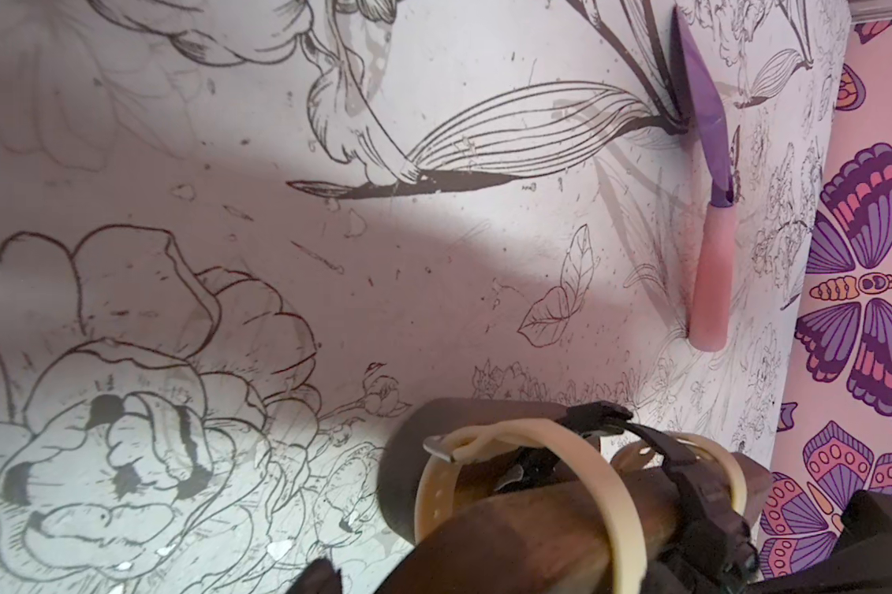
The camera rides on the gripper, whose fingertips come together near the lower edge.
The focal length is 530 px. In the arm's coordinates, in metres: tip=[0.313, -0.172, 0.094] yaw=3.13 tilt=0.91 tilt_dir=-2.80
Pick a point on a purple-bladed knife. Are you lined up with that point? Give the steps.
Purple-bladed knife: pixel (715, 260)
Going straight down, the gripper lands at: (494, 592)
Error right in the image ~ 0.297 m
Error up in the image ~ 0.021 m
Image right, in the arm's axes = (cos(yaw), sin(yaw)) = (cos(3.13), sin(3.13)) = (-1.000, 0.012)
Image up, in the arm's axes = (-sin(yaw), cos(yaw)) = (-0.012, -1.000)
Move = error right * image right + error up * image up = 0.297 * (-1.000, 0.012) + 0.021 * (-0.012, -1.000) = (-0.297, -0.017) m
Target = tip + move = (0.313, -0.172) + (-0.297, -0.017) = (0.016, -0.189) m
Distance to move = sqrt((-0.297)**2 + (-0.017)**2) = 0.297 m
Lined up (within 0.02 m)? 0.297 >= 0.02, so no
